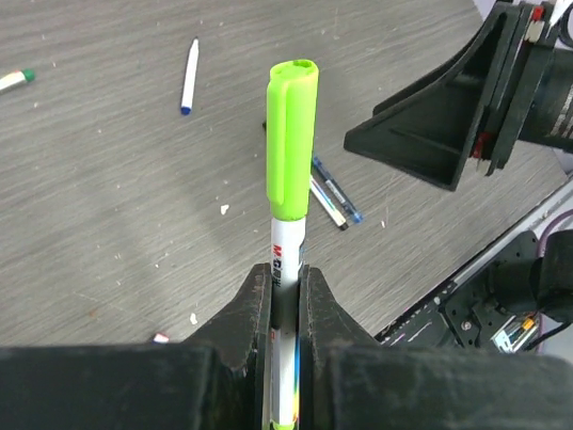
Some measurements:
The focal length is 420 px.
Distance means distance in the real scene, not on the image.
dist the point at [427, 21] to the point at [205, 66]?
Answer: around 13.5 in
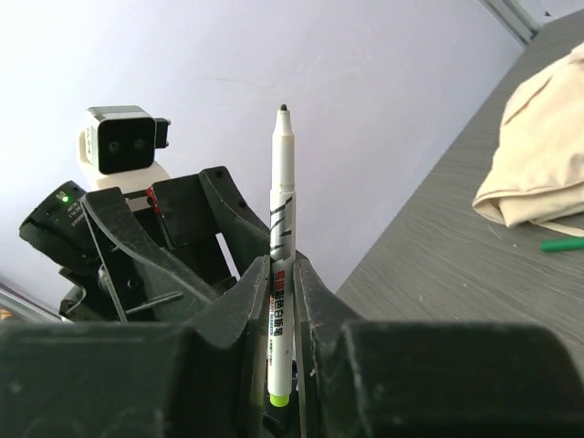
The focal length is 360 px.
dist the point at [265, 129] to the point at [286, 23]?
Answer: around 7.7 in
